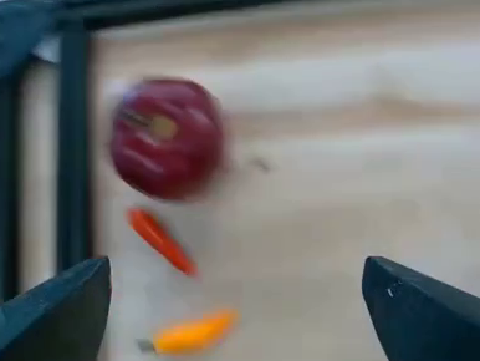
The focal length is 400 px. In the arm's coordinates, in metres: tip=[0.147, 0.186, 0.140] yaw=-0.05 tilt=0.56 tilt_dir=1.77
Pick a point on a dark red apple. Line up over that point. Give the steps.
Dark red apple: at (168, 137)
Going straight down, the gripper lands at: (259, 282)
Gap right in the image: about -0.041 m
Gap up in the image: about 0.071 m
Image right, in the arm's axes = (cos(yaw), sin(yaw)) = (cos(-0.05), sin(-0.05)) = (0.999, -0.050)
Image up, in the arm's axes = (-sin(yaw), cos(yaw)) = (0.050, 0.999)
Move = gap right * image right + gap up * image up = -0.041 * (0.999, -0.050) + 0.071 * (0.050, 0.999) = (-0.037, 0.073) m
Target = tip + move = (0.147, 0.186) + (-0.037, 0.073) = (0.110, 0.259) m
Distance to move = sqrt((-0.037)^2 + 0.073^2) = 0.082 m
Lined up before the move (within 0.02 m)? 0.082 >= 0.02, so no
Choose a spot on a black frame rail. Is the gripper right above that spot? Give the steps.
Black frame rail: at (24, 19)
Going straight down, the gripper lands at: (259, 282)
Gap right in the image: about -0.158 m
Gap up in the image: about 0.181 m
Image right, in the arm's axes = (cos(yaw), sin(yaw)) = (cos(-0.05), sin(-0.05)) = (0.999, -0.050)
Image up, in the arm's axes = (-sin(yaw), cos(yaw)) = (0.050, 0.999)
Move = gap right * image right + gap up * image up = -0.158 * (0.999, -0.050) + 0.181 * (0.050, 0.999) = (-0.149, 0.189) m
Target = tip + move = (0.147, 0.186) + (-0.149, 0.189) = (-0.002, 0.375) m
Distance to move = sqrt((-0.149)^2 + 0.189^2) = 0.241 m
Lined up (within 0.02 m)? 0.241 >= 0.02, so no
